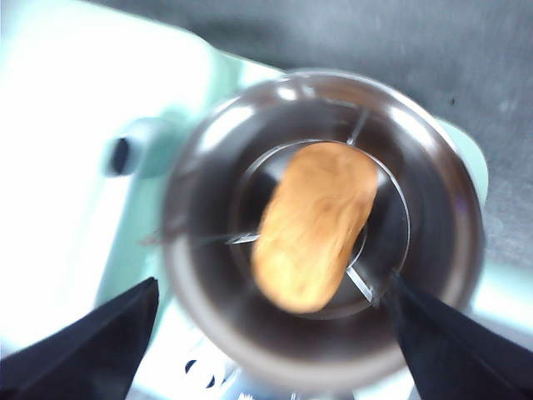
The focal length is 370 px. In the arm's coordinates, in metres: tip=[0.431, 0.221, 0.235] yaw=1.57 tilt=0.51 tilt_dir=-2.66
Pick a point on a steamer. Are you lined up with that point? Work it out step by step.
Steamer: pixel (434, 150)
Going straight down, the gripper lands at: (309, 266)
Offset right in the picture: about 0.057 m
Offset up in the picture: about 0.053 m
Picture right, in the arm's axes = (cos(yaw), sin(yaw)) = (cos(1.57), sin(1.57)) = (0.001, 1.000)
Picture up, in the arm's axes = (-sin(yaw), cos(yaw)) = (-1.000, 0.001)
Move = offset right * picture right + offset up * picture up = 0.057 * (0.001, 1.000) + 0.053 * (-1.000, 0.001) = (-0.053, 0.057) m
Goal = tip + move = (0.431, 0.221) + (-0.053, 0.057) = (0.378, 0.278) m
Length of the move = sqrt((-0.053)^2 + 0.057^2) = 0.078 m
Lined up (within 0.02 m)? 0.078 >= 0.02, so no
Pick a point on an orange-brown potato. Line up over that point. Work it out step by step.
Orange-brown potato: pixel (316, 223)
Going straight down, the gripper lands at: (309, 266)
Offset right in the picture: about 0.004 m
Offset up in the picture: about 0.022 m
Picture right, in the arm's axes = (cos(yaw), sin(yaw)) = (cos(1.57), sin(1.57)) = (0.001, 1.000)
Picture up, in the arm's axes = (-sin(yaw), cos(yaw)) = (-1.000, 0.001)
Move = offset right * picture right + offset up * picture up = 0.004 * (0.001, 1.000) + 0.022 * (-1.000, 0.001) = (-0.022, 0.004) m
Goal = tip + move = (0.431, 0.221) + (-0.022, 0.004) = (0.409, 0.225) m
Length of the move = sqrt((-0.022)^2 + 0.004^2) = 0.022 m
Lined up before moving (within 0.02 m)? 0.022 >= 0.02, so no
